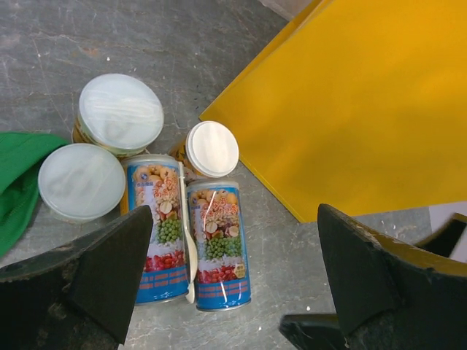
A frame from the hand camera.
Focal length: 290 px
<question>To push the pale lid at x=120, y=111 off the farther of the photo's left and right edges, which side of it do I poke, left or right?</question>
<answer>Left.</answer>
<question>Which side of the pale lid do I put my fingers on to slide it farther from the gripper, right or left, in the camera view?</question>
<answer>Right.</answer>
